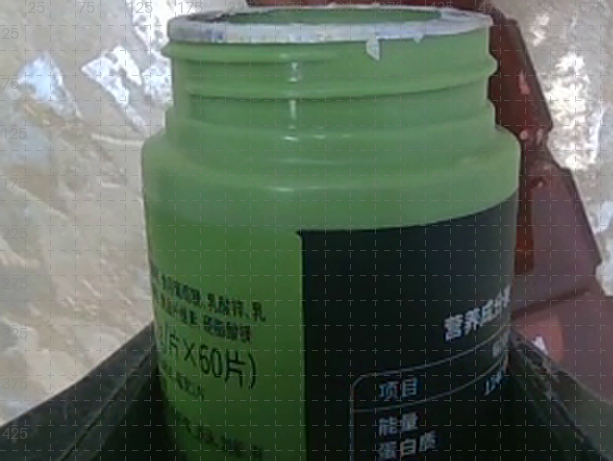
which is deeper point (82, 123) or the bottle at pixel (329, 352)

point (82, 123)

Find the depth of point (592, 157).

16.9 cm

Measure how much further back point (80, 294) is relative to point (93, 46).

2.6 cm

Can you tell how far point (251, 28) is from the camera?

9.1 cm

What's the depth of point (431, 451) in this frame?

10.1 cm

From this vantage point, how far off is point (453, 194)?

9.3 cm

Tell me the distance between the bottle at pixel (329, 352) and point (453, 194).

2.2 cm

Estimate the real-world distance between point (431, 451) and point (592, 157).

9.0 cm

